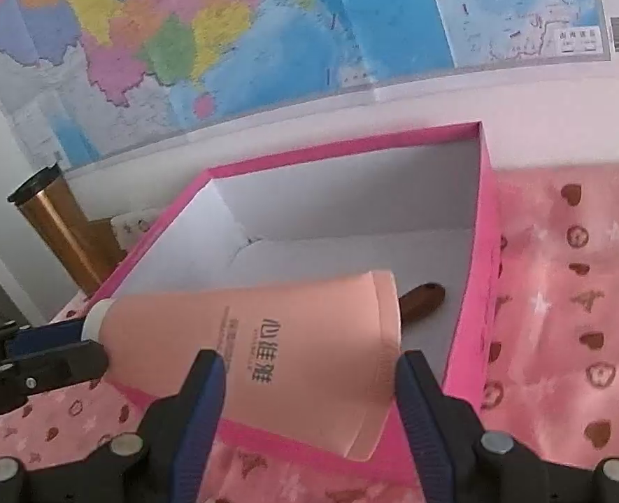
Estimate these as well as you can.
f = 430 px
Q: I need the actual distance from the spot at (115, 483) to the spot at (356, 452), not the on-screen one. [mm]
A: approximately 78 mm
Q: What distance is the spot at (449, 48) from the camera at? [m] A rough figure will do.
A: approximately 0.31 m
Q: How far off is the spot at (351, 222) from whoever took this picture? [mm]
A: approximately 429 mm
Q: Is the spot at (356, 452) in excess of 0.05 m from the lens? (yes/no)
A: yes
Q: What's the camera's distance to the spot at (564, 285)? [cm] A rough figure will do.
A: approximately 29 cm
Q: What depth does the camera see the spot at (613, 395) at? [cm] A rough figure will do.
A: approximately 21 cm
